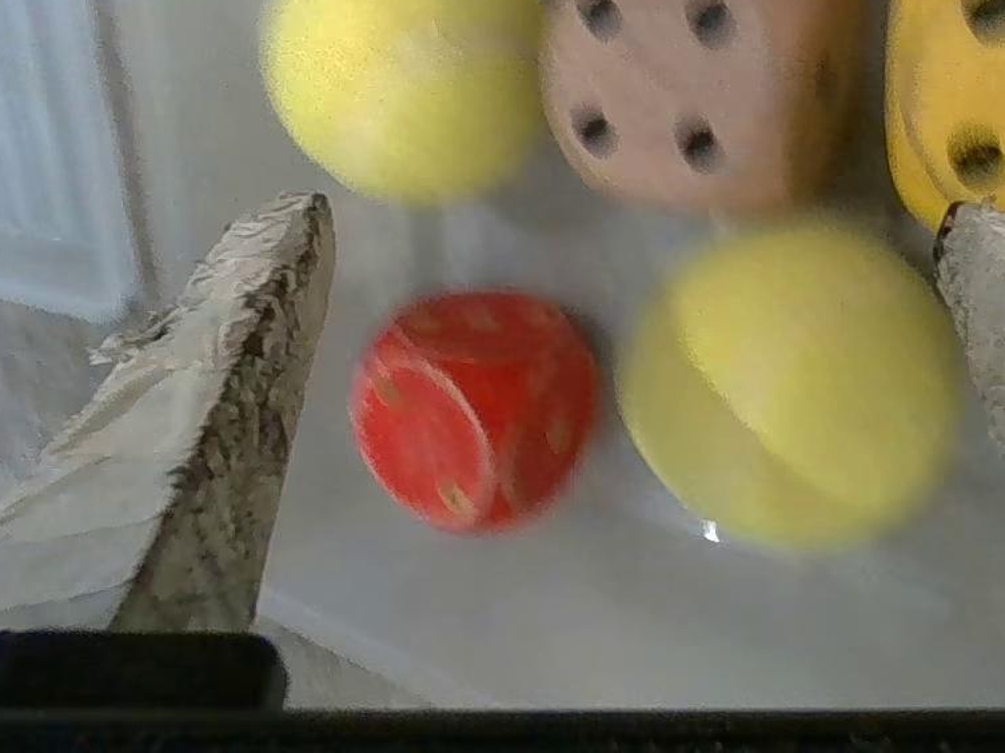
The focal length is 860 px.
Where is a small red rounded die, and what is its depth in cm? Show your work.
Position in the image: (473, 410)
Edges: (351, 412), (597, 412)
Size in the image = 597 - 351 = 246 px
True size: about 6.4 cm
Depth = focal length * true size / size in the image = 860 * 6.4 / 246 = 22.4 cm
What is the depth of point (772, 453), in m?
0.167
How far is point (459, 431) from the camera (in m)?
0.210
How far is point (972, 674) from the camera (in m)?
0.213
